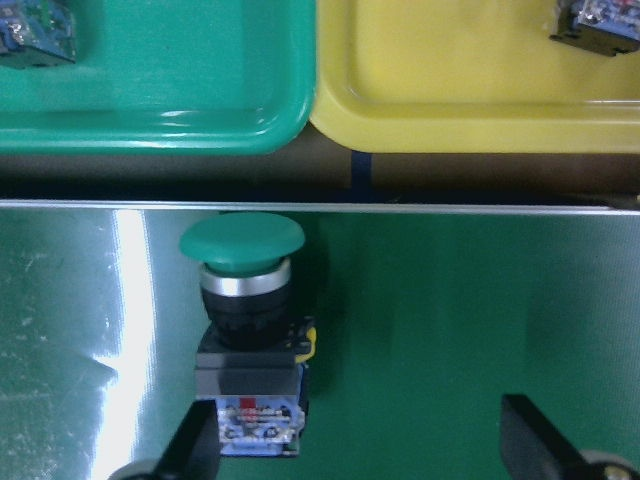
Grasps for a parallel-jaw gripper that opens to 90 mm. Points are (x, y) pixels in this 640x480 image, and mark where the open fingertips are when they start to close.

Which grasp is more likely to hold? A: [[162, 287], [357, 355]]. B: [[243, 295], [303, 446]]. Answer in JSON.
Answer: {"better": "A", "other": "finger_hits_object"}

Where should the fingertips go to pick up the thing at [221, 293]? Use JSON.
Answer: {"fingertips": [[176, 331], [347, 315]]}

